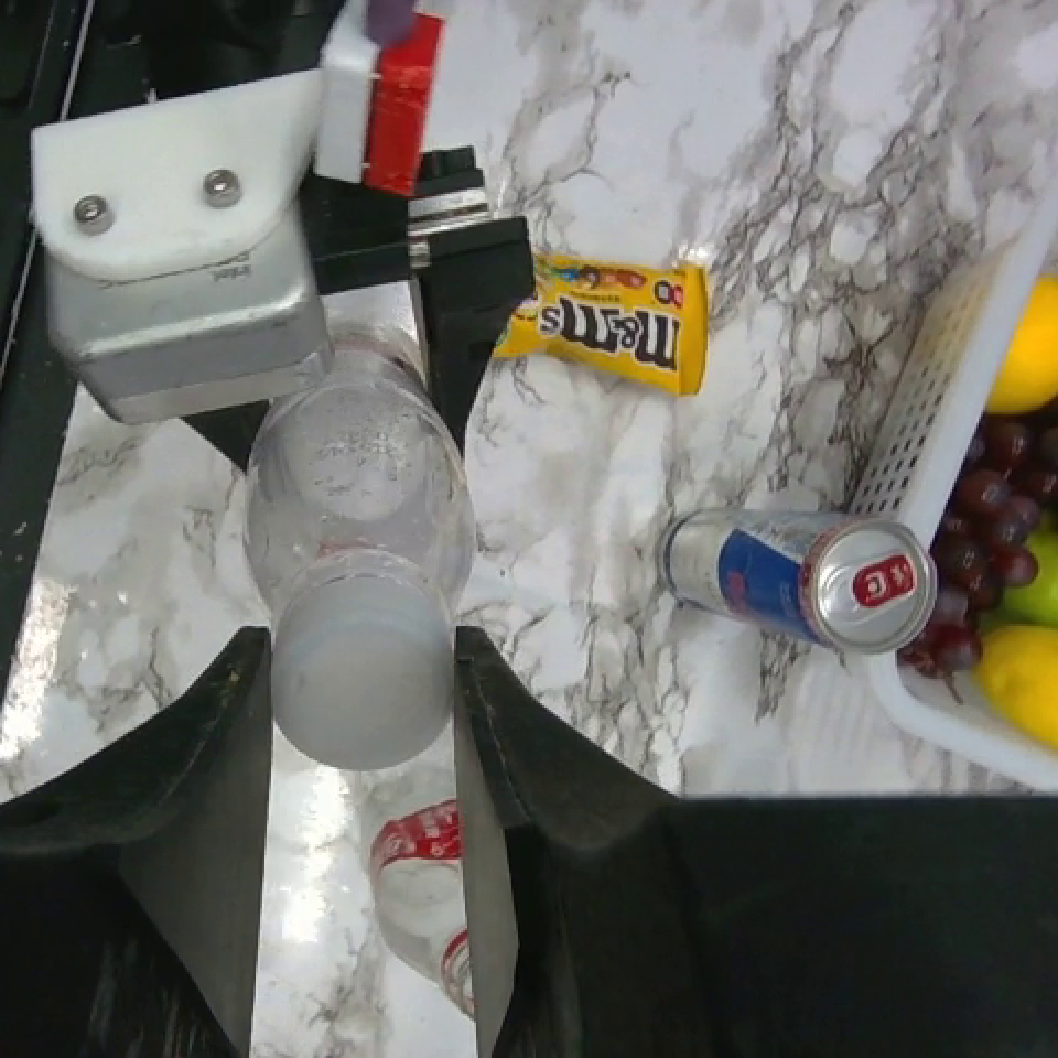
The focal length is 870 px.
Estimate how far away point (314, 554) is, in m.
0.165
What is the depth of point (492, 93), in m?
0.422
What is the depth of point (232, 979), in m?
0.109
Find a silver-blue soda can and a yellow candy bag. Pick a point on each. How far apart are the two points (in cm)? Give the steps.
Silver-blue soda can: pixel (794, 578), depth ≈ 32.4 cm
Yellow candy bag: pixel (607, 322), depth ≈ 41.0 cm
Gap across the image ≈ 12.7 cm
Depth gap = 41.0 − 32.4 = 8.6 cm
Distance = √(gap across the image² + depth gap²) = √(12.7² + 8.6²) = 15.3 cm
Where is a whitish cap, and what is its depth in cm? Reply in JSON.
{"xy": [364, 688], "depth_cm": 14.0}
